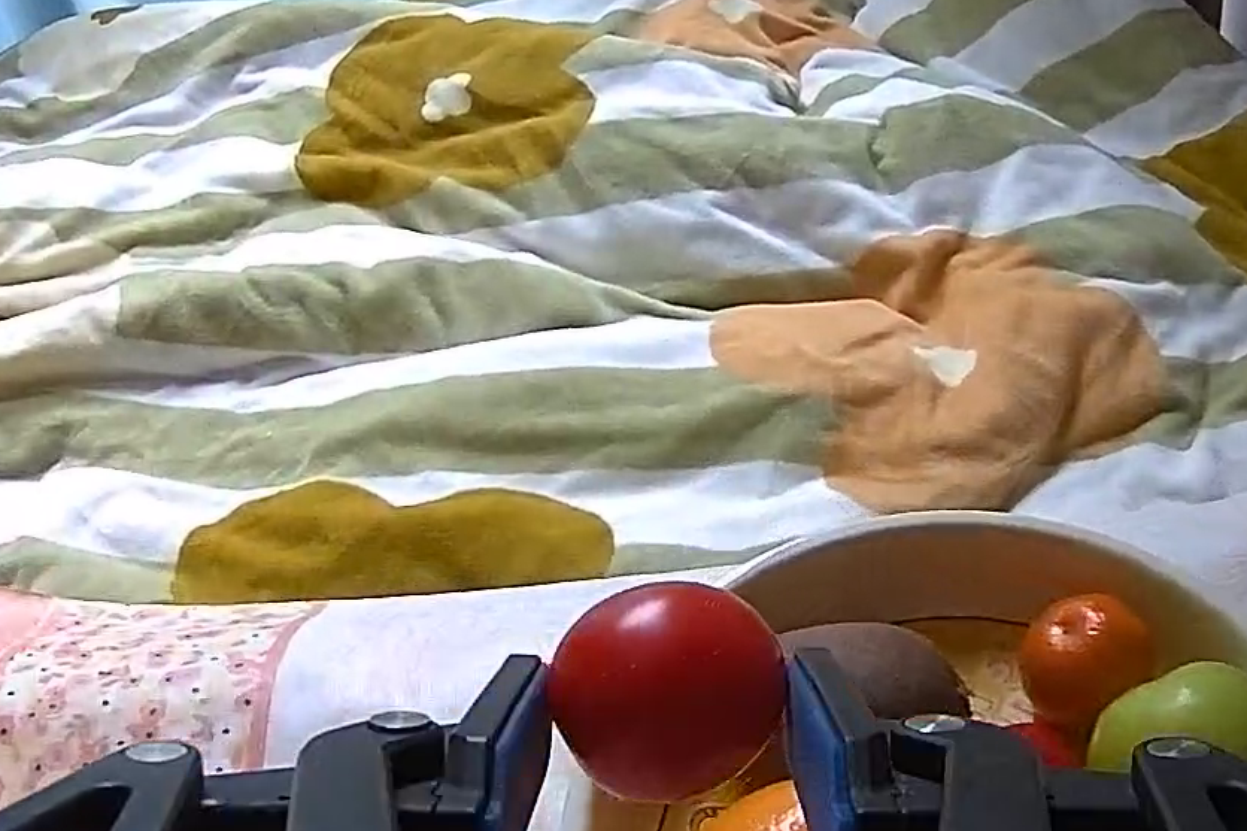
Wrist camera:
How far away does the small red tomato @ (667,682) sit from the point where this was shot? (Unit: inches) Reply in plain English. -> The range from the camera to the small red tomato @ (667,682) is 5.4 in.
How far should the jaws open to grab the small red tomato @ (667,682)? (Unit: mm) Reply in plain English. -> The real width of the small red tomato @ (667,682) is roughly 30 mm.
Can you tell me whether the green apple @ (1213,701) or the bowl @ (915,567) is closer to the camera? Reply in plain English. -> Of the green apple @ (1213,701) and the bowl @ (915,567), the camera is closer to the green apple.
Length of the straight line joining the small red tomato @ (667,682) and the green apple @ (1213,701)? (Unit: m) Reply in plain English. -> From the small red tomato @ (667,682) to the green apple @ (1213,701) it is 0.162 m.
